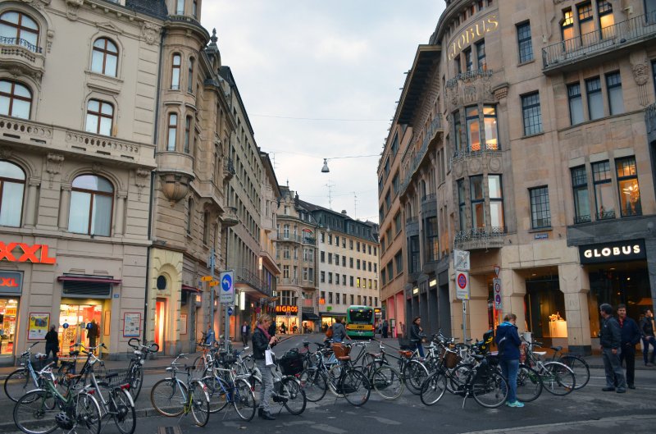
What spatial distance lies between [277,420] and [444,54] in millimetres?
26962

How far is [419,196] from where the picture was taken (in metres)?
41.7

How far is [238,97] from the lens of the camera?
5025 cm

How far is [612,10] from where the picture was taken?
24.5 meters

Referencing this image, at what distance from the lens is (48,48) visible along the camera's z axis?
84.5ft

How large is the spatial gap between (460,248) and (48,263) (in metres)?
18.9

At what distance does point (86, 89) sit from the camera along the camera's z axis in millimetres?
26672

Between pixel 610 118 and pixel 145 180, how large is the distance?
71.7ft

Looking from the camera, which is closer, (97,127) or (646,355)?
(646,355)

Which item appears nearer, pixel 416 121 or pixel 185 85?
pixel 185 85

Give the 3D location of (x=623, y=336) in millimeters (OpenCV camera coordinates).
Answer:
(6822, 2763, 12828)

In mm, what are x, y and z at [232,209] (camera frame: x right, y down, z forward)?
(-7315, -565, 42562)

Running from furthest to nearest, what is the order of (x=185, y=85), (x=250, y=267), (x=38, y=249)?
1. (x=250, y=267)
2. (x=185, y=85)
3. (x=38, y=249)

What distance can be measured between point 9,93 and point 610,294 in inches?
1132

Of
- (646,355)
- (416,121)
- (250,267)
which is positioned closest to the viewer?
(646,355)

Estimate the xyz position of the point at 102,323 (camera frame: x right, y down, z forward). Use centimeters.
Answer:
(-1059, 500, 2606)

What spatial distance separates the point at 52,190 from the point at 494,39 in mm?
22459

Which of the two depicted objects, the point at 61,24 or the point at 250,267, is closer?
the point at 61,24

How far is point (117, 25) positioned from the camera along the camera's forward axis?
1104 inches

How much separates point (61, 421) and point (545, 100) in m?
24.2

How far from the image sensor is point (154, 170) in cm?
2831

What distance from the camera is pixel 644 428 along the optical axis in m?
8.44

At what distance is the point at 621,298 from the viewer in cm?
2581
